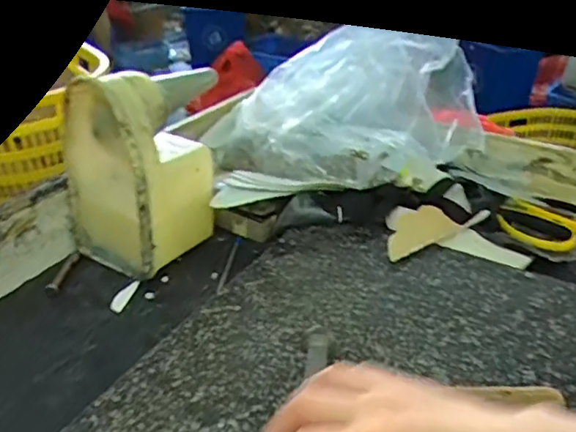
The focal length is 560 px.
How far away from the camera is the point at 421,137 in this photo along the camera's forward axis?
2.205 feet

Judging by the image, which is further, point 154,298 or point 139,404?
point 154,298

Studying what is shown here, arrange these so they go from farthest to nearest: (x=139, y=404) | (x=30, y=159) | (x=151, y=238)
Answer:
(x=30, y=159)
(x=151, y=238)
(x=139, y=404)

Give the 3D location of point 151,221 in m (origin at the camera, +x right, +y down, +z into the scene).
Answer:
(-0.137, 0.006, 0.564)

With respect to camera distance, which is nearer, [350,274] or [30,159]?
[350,274]

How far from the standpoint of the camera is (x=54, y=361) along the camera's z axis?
0.504m

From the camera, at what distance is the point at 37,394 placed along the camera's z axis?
1.552 ft

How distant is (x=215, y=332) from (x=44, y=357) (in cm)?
15.6

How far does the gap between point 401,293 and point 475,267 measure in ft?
0.300

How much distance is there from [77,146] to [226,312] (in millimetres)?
229

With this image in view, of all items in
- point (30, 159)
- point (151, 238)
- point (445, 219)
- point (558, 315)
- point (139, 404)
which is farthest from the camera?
point (30, 159)

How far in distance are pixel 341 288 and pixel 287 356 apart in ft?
0.341

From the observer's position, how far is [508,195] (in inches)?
26.69

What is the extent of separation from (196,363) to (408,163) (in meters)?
0.354

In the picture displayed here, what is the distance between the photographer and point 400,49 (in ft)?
1.907

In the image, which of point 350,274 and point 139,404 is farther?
point 350,274

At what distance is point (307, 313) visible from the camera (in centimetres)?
53.1

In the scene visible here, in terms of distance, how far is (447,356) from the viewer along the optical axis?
0.483m

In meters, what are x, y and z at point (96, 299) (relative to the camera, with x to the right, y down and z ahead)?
(-0.195, 0.085, 0.573)

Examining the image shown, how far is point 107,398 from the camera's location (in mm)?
446

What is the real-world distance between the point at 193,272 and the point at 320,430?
1.123 feet

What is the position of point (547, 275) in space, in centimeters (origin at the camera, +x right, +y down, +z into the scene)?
(25.9, 6.0, 56.3)

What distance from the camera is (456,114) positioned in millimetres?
704
